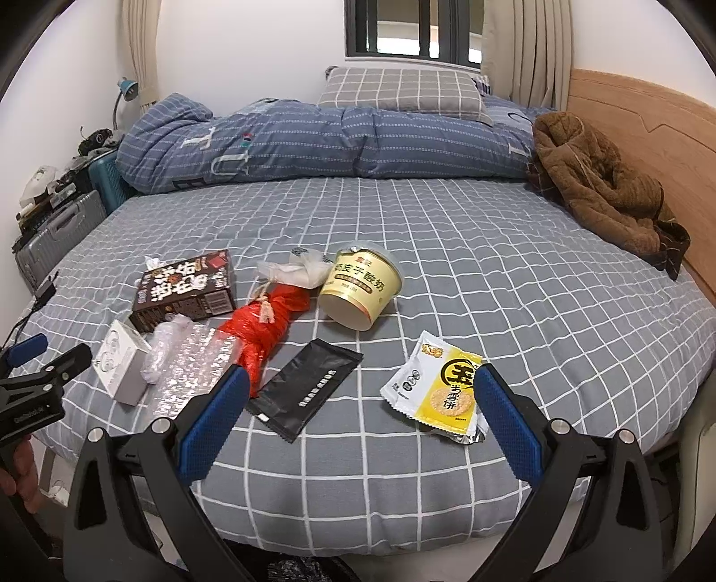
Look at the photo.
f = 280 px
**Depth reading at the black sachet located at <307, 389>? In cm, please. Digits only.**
24.5

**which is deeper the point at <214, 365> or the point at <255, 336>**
point at <255, 336>

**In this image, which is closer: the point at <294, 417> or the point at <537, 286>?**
point at <294, 417>

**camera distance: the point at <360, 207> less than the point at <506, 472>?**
Nope

